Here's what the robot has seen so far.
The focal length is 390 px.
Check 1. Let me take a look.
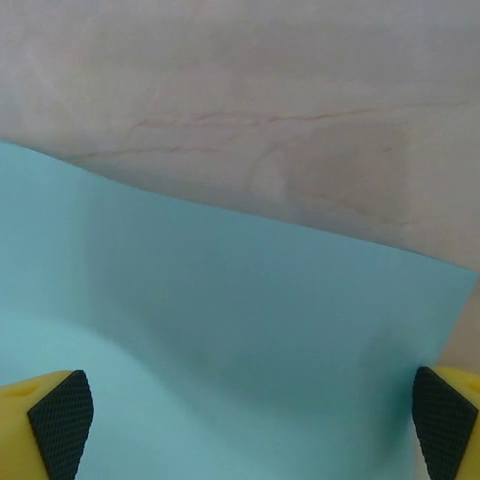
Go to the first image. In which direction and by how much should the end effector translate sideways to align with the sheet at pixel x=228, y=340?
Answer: left 0.5cm
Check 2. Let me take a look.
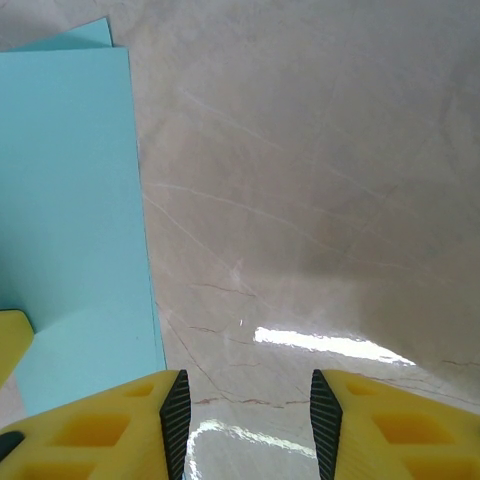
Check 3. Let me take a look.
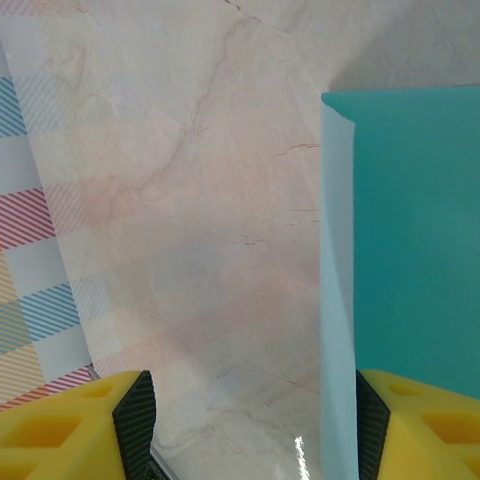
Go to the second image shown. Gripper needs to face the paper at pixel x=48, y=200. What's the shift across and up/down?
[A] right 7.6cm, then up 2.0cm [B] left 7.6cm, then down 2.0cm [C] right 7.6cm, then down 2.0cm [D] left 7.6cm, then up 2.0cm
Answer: [D] left 7.6cm, then up 2.0cm
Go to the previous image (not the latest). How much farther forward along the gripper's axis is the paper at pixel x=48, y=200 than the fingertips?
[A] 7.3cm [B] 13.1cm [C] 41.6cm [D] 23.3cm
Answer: [A] 7.3cm
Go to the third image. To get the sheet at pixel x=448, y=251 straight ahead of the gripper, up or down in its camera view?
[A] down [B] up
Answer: [B] up
